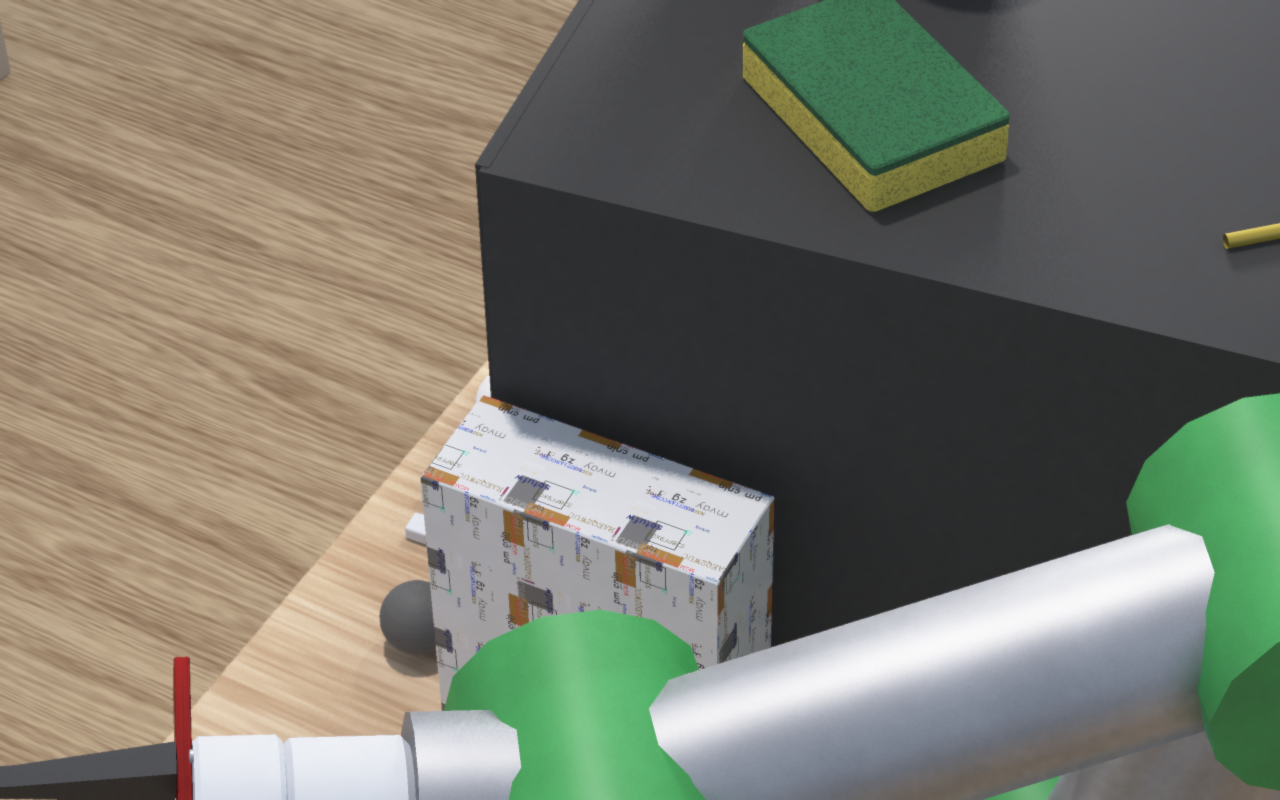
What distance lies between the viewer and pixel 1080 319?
1348 mm

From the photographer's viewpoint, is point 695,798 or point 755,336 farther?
point 755,336

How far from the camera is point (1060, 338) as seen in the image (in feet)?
4.462

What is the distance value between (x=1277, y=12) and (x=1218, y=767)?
18.41 inches

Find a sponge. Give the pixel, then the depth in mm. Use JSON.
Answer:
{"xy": [875, 98], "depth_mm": 1409}

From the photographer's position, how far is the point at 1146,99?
4.756 ft

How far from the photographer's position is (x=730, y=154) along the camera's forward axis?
142.6 cm

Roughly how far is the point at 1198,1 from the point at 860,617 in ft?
1.121

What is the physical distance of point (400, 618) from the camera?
5.365ft

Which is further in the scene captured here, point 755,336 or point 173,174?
point 173,174

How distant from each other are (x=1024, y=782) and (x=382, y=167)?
2155 mm

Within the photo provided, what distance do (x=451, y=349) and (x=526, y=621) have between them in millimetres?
1536

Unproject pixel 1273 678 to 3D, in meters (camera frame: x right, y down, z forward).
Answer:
(0.225, 0.099, 1.104)

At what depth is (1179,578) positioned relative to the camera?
112.9 cm

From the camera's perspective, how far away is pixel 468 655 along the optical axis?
5.097 ft

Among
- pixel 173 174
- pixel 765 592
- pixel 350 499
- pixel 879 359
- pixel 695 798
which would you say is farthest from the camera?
pixel 173 174

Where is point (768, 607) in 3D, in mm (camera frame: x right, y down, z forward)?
(62, 101, 1513)

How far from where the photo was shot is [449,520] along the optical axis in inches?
58.53
